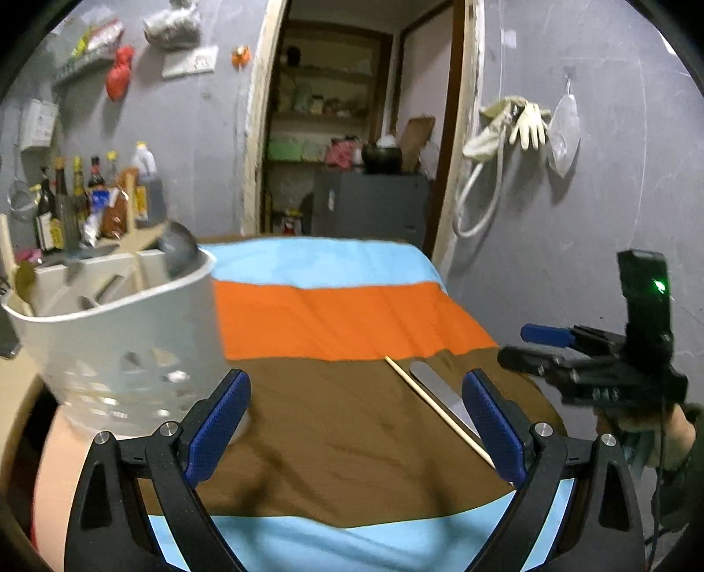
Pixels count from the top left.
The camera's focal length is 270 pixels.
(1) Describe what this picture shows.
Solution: A robot gripper faces a table covered with a striped cloth, with a utensil basket on the left, a thin stick and a flat metal utensil on the cloth, and another gripper device held by a person on the right.
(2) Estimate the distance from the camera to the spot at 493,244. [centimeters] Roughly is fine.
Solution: roughly 89 cm
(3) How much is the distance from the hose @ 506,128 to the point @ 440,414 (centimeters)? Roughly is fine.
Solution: roughly 87 cm
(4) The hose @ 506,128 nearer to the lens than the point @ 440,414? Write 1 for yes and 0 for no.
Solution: 0
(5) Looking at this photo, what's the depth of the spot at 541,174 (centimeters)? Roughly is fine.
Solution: roughly 63 cm
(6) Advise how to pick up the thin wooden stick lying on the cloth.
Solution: Grip it gently around the middle.
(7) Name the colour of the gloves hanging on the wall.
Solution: The gloves are cream or pale yellow.
